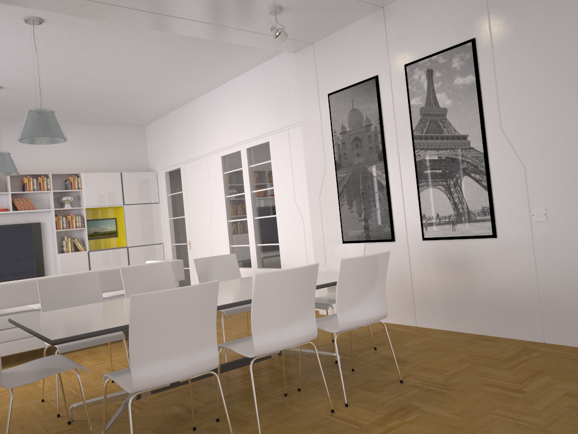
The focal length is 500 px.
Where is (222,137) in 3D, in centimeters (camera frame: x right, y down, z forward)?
(-109, -113, 819)

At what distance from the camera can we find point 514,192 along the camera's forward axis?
4244 millimetres

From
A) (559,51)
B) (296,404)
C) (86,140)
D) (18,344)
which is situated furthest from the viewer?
(86,140)

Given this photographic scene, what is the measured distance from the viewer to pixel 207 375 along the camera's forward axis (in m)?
3.63

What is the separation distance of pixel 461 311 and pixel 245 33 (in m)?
3.70

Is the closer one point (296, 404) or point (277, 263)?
point (296, 404)

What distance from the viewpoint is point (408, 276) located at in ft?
17.0

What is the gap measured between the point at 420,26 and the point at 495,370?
3.21 m

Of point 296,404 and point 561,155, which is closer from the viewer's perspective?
point 296,404

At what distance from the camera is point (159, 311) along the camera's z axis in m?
2.41

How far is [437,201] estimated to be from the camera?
4.82 m

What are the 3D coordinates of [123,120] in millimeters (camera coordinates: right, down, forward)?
(-3256, -1702, 9869)

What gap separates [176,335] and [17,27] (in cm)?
441

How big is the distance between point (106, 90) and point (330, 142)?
12.9 feet

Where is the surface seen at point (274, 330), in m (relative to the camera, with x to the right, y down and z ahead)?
(-0.08, 0.71, 2.88)

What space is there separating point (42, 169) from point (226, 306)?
24.9 feet

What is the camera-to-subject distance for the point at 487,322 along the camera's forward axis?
4.51 meters

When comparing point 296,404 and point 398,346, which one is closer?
point 296,404

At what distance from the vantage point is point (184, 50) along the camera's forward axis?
20.9ft

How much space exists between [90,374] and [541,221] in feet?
13.4

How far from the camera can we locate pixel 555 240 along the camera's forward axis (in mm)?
4002

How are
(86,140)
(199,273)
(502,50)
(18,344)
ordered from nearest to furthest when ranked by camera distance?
1. (502,50)
2. (199,273)
3. (18,344)
4. (86,140)

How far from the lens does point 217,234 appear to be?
8509mm
